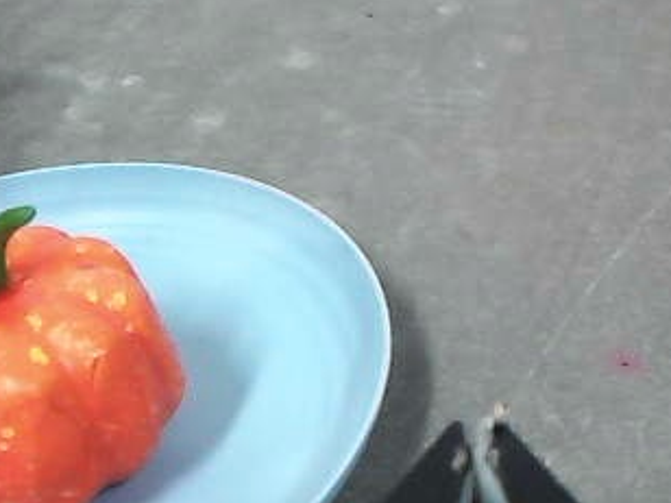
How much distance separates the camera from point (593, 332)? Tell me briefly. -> It's 298 mm away.
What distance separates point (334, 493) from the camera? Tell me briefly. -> 237 mm from the camera.
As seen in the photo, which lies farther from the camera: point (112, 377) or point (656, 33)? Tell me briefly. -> Point (656, 33) is more distant.
